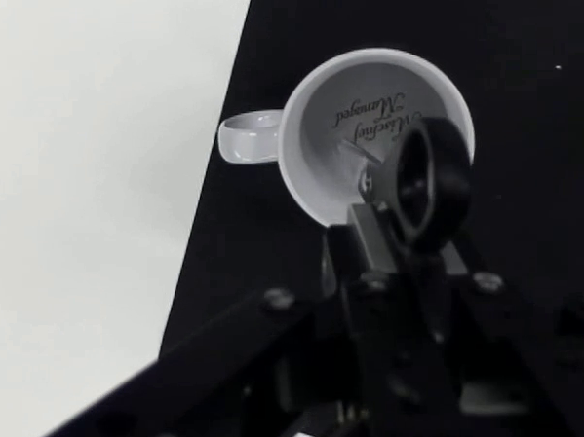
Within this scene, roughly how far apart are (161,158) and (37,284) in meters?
0.131

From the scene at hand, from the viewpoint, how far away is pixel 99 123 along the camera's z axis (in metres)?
0.418

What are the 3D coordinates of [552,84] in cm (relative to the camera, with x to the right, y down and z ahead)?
(14.7, -7.7, 38.0)

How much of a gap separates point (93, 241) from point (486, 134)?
0.854 feet

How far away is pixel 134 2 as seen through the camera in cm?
39.3

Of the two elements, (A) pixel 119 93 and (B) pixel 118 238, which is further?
(B) pixel 118 238

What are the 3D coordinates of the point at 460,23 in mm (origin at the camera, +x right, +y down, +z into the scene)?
(95, -111, 376)

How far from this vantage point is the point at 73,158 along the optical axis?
0.428m

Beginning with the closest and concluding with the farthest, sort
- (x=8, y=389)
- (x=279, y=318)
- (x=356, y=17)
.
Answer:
(x=279, y=318), (x=356, y=17), (x=8, y=389)

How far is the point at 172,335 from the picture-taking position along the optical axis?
1.499 ft

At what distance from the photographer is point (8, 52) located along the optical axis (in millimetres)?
411

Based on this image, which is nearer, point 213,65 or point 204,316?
point 213,65

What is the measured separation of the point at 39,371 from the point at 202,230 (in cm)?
16.7

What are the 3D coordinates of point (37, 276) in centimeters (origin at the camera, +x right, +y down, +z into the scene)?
(-17.6, 4.0, 45.7)

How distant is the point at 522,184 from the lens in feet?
1.306

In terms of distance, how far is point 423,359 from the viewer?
10.3 cm

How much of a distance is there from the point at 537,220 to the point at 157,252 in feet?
0.782

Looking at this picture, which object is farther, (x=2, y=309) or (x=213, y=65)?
(x=2, y=309)

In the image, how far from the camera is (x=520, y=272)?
0.414 meters

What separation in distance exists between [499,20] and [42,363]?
379mm

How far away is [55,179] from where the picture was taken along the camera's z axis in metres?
0.434

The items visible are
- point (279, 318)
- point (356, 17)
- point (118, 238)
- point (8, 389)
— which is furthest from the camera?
point (8, 389)

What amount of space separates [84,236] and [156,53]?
13.4 cm
